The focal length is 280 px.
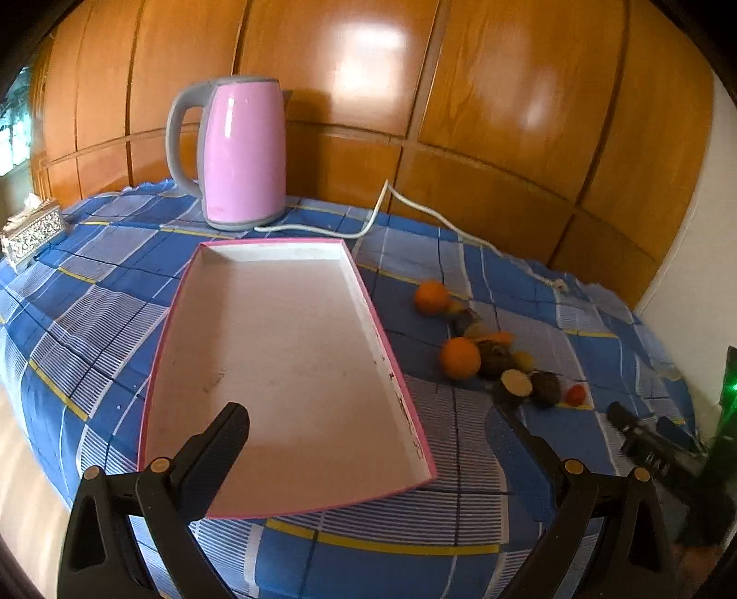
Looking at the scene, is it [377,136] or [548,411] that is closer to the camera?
[548,411]

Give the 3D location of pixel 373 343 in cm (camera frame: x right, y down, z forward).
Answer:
(0.7, 2.0, 24.8)

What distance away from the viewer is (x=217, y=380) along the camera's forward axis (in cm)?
20.0

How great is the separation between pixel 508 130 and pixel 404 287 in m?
0.375

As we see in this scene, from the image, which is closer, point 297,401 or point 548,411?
point 297,401

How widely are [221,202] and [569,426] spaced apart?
531 mm

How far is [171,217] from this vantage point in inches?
15.77

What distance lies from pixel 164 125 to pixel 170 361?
64.8cm

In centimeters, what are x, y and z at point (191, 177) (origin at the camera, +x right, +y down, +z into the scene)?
(-42.5, -35.0, 52.9)

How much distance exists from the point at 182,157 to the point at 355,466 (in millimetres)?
732

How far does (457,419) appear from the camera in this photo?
0.222 meters

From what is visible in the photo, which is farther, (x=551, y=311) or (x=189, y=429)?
(x=551, y=311)

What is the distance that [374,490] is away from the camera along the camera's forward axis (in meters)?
0.164

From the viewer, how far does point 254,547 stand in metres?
0.124

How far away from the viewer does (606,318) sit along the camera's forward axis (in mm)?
439

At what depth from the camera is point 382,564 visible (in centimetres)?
12.8

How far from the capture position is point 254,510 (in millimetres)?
137

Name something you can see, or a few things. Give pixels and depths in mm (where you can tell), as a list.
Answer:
- pink-rimmed tray (395, 373): 209 mm
- wood panelling (363, 50)
